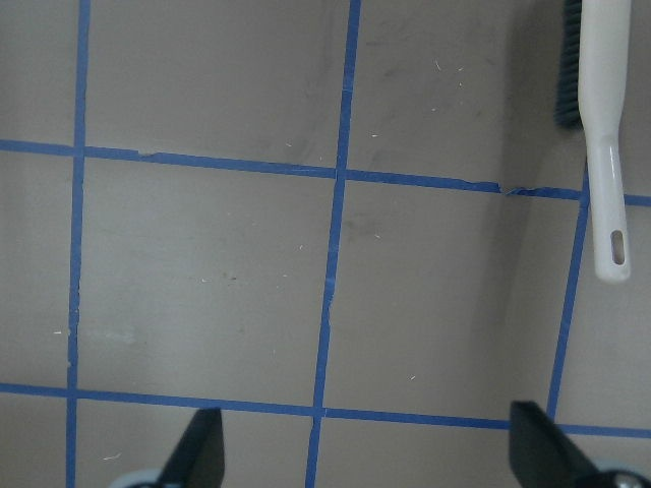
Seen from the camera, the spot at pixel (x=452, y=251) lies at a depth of 18.0 in.
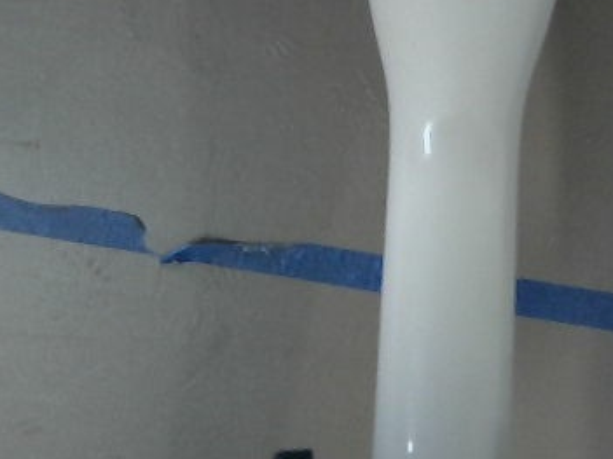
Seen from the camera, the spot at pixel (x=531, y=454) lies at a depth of 8.2 in.
